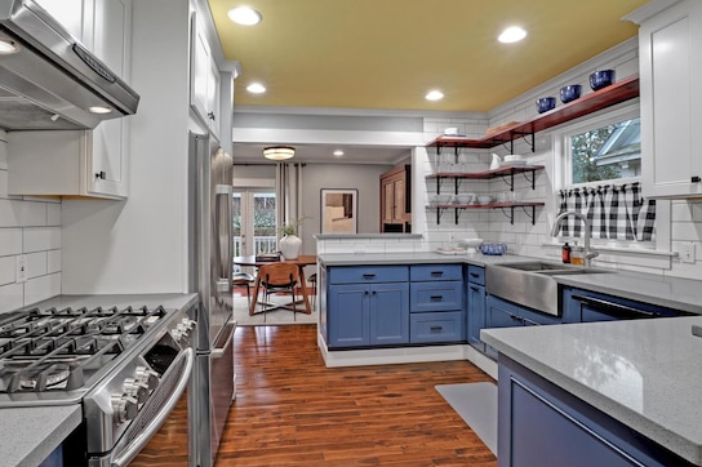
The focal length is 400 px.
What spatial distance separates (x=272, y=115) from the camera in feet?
13.3

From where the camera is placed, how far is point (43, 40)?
857 mm

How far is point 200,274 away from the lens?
6.21 ft

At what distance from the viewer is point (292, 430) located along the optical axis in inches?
92.9

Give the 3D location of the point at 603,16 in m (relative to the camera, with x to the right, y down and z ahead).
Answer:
(1.42, -1.23, 2.30)

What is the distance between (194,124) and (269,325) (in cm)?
304

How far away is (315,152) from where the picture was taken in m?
6.50

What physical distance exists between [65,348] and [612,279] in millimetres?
2601

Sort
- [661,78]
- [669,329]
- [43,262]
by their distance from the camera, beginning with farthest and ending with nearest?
[661,78]
[43,262]
[669,329]

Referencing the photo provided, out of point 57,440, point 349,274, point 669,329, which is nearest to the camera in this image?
point 57,440

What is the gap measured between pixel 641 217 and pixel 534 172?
3.62 ft

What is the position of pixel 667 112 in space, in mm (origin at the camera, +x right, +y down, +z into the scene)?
(1638, -630, 2151)

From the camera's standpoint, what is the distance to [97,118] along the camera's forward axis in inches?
54.8

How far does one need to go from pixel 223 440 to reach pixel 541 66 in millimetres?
3331

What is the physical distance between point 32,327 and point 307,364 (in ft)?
7.92

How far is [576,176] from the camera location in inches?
131

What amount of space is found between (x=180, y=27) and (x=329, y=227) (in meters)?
5.66

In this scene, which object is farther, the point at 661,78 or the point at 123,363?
the point at 661,78

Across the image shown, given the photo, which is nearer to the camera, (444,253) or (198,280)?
(198,280)

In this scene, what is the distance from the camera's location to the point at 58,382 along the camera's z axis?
2.82 feet

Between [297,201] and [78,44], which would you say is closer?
[78,44]

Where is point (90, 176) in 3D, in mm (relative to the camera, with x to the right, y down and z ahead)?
(-975, -215, 1433)

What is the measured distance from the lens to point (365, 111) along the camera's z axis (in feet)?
13.6
